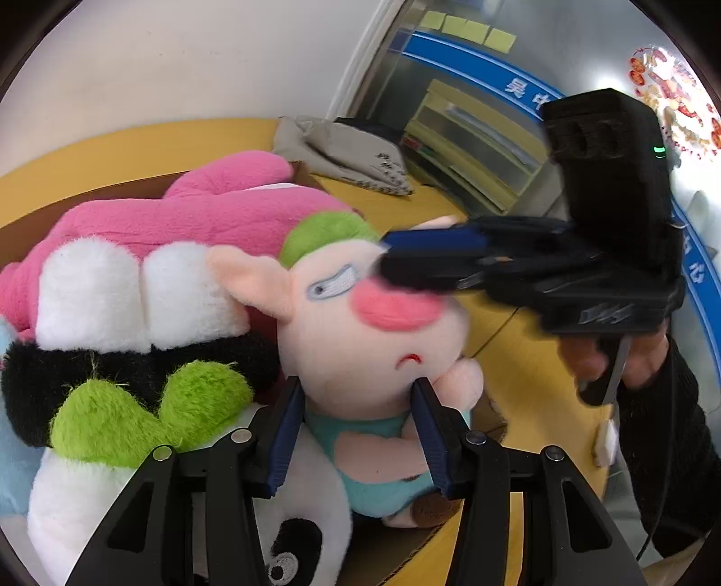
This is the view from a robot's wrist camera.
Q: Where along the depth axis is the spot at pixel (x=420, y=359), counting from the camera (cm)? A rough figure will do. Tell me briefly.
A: Close to 12 cm.
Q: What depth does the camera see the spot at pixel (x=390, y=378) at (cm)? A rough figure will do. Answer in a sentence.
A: Its depth is about 11 cm.
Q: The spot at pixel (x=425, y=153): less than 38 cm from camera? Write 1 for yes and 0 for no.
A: 0
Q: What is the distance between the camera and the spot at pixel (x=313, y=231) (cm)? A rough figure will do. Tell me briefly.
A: 14 cm or so.
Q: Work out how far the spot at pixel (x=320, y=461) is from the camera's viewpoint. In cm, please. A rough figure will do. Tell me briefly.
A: 11 cm or so.
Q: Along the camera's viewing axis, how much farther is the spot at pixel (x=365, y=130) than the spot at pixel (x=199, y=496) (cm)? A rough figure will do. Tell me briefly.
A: Roughly 57 cm farther from the camera.
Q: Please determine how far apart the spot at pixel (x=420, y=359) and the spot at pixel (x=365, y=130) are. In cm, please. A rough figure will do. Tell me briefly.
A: approx 72 cm
